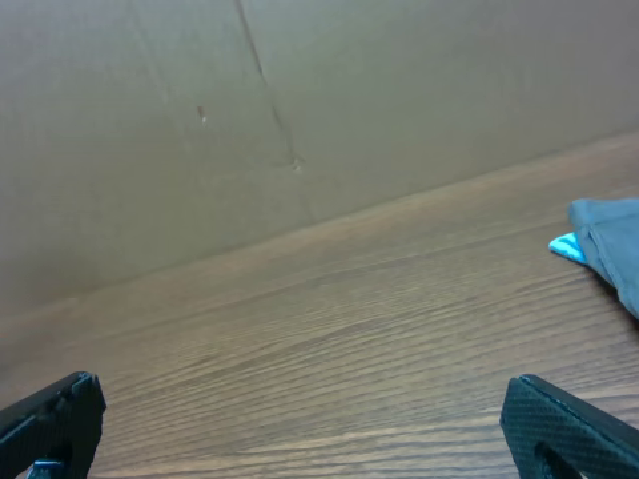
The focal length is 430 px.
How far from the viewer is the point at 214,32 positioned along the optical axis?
0.55 m

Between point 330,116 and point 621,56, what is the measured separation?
0.36m

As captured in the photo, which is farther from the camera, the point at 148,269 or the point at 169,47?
the point at 148,269

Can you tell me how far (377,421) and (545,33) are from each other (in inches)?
19.77

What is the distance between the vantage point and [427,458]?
273mm

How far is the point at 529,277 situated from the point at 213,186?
44.4 cm

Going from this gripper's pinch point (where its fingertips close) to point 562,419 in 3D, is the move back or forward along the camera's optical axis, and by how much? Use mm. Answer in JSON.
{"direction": "back", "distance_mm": 19}

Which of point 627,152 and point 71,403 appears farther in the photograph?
point 627,152

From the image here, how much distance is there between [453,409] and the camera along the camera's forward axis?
0.30 meters

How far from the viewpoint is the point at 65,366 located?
0.53 metres

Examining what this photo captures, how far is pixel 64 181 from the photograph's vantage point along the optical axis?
0.65 m

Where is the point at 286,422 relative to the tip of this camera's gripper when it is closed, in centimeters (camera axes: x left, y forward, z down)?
(2.2, 24.0, 10.8)

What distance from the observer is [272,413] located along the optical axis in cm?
35.0

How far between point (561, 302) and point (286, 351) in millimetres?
239

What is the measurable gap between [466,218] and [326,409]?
0.29 metres

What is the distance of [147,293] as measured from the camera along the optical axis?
2.107 ft

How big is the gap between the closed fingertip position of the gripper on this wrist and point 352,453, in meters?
0.23

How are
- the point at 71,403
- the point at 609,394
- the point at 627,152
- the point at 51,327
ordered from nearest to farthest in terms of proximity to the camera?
the point at 71,403 → the point at 609,394 → the point at 627,152 → the point at 51,327

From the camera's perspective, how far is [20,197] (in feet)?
2.19

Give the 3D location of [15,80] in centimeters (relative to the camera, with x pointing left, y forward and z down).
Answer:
(43.1, 58.7, -22.5)

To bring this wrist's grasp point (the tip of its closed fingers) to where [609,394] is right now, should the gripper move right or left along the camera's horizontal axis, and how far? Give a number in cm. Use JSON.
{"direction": "right", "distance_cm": 18.1}

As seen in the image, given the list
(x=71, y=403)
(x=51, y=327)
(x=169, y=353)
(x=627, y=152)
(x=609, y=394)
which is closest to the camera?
(x=71, y=403)

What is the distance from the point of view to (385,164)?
0.61 metres

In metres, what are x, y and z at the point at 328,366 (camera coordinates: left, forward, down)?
(-0.007, 0.375, 0.110)

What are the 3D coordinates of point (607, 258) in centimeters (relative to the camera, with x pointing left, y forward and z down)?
(-20.8, 31.8, 1.4)

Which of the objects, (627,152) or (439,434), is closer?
(439,434)

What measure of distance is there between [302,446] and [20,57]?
2.048 ft
